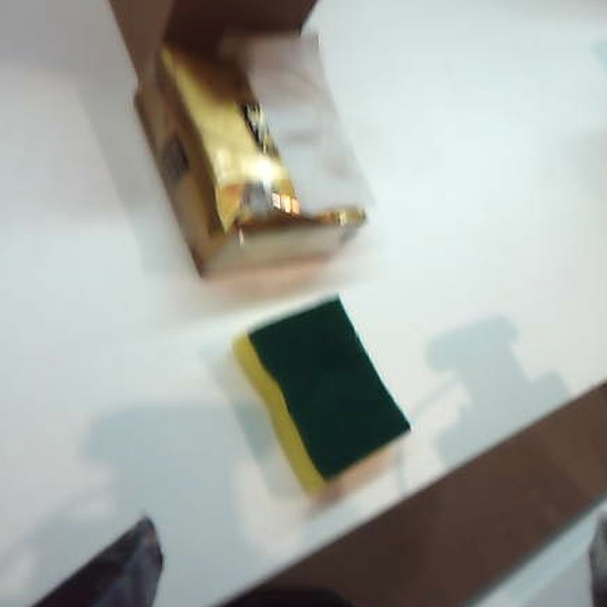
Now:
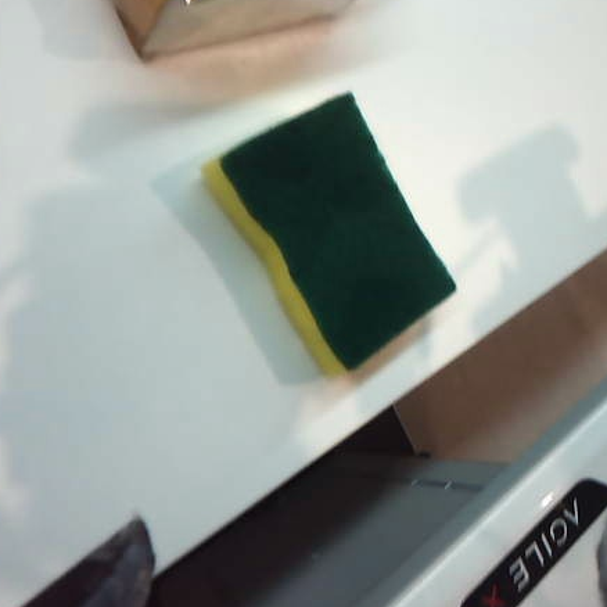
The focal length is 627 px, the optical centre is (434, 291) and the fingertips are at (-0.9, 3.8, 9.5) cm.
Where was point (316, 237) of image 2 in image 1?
[308, 384]
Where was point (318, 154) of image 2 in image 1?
[314, 333]
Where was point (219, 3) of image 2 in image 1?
[257, 241]
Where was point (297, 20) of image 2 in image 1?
[305, 256]
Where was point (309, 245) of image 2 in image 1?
[303, 390]
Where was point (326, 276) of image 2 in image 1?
[313, 411]
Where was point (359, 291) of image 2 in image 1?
[336, 423]
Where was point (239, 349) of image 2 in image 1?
[243, 469]
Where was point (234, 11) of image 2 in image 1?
[266, 247]
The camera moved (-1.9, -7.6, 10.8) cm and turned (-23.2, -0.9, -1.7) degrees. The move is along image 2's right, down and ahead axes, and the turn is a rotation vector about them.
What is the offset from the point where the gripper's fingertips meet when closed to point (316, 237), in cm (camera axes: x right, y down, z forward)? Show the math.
Match in image 1: (308, 384)
Lens distortion: small
Without the rotation = (308, 384) rotated by (23.2, 0.9, 1.7) degrees = (317, 122)
Disparity in y = 122 - 237 = -115 px
Pixels from centre = 122 - 291 = -169 px
Depth = (focal length * move down - pixels from centre * move ahead) / disparity = (627 * (-7.6) - (-169) * 10.8) / (-115) = (-4765.2 - (-1825.2)) / (-115) = -2940 / (-115) = 25.6 cm
Right of the camera = (x - centre x) * depth / focal length = (316 - 434) * 25.6 / 627 = -4.8 cm
Down from the camera = (y - centre y) * depth / focal length = (237 - 291) * 25.6 / 627 = -2.2 cm
Offset = (right, down, depth) - fingertips = (-4.8, -2.2, 25.6) - (-0.9, 3.8, 9.5) = (-3.9, -6.0, 16.1) cm
Would the fingertips close on that exact spot? no
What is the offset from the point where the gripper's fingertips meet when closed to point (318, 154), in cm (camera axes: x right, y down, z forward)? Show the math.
Match in image 1: (314, 333)
Lens distortion: small
Without the rotation = (314, 333) rotated by (23.2, 0.9, 1.7) degrees = (320, 67)
Disparity in y = 67 - 154 = -87 px
Pixels from centre = 67 - 291 = -224 px
Depth = (focal length * move down - pixels from centre * move ahead) / disparity = (627 * (-7.6) - (-224) * 10.8) / (-87) = (-4765.2 - (-2419.2)) / (-87) = -2346 / (-87) = 27.0 cm
Right of the camera = (x - centre x) * depth / focal length = (318 - 434) * 27.0 / 627 = -5.0 cm
Down from the camera = (y - centre y) * depth / focal length = (154 - 291) * 27.0 / 627 = -5.9 cm
Offset = (right, down, depth) - fingertips = (-5.0, -5.9, 27.0) - (-0.9, 3.8, 9.5) = (-4.1, -9.7, 17.5) cm
Would the fingertips close on that exact spot? no
